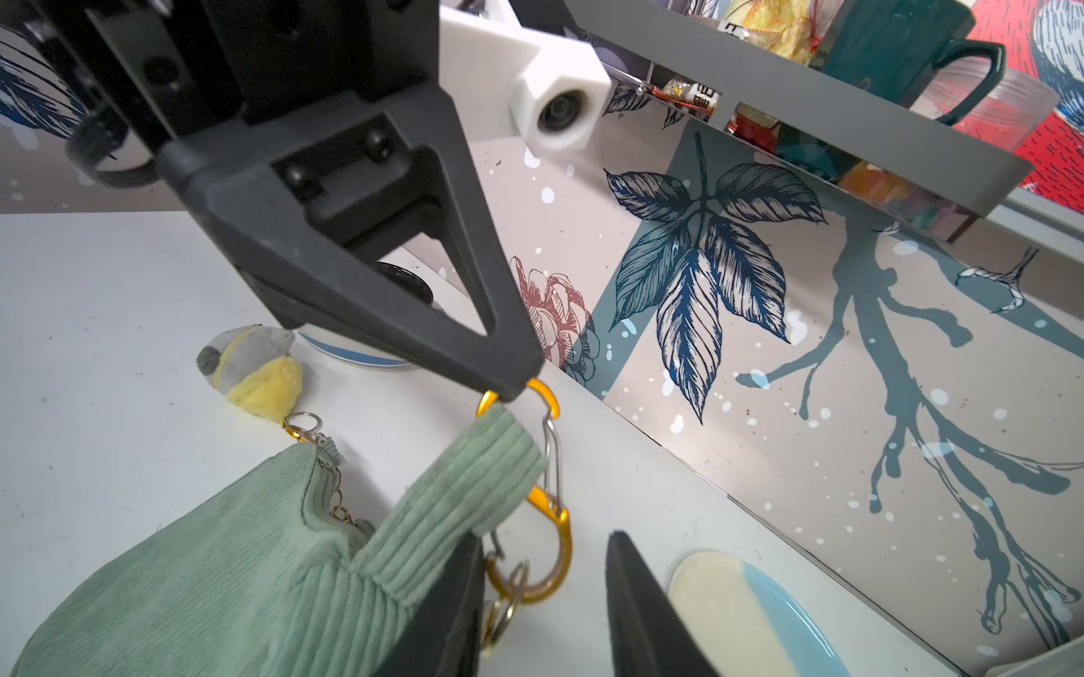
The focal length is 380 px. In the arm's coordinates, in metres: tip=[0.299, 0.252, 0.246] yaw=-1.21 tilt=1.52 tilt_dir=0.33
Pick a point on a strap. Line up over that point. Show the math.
Strap: at (464, 487)
Where the gripper would land: below the image
Offset right in the image ≈ -0.024 m
Offset up in the image ≈ 0.008 m
Image right, in the arm's axes = (cos(yaw), sin(yaw)) = (cos(-1.21), sin(-1.21)) = (0.353, -0.936)
Image up, in the arm's axes = (-sin(yaw), cos(yaw)) = (0.936, 0.353)
Move = offset right · image right + offset up · image up = -0.024 · (0.353, -0.936) + 0.008 · (0.936, 0.353) = (-0.001, 0.025) m
Target = tip + move = (0.299, 0.252) + (-0.001, 0.025) = (0.298, 0.277) m
Distance to move = √((-0.001)² + 0.025²) = 0.025 m
Lined up before the move (within 0.02 m)? 0.025 ≥ 0.02, so no
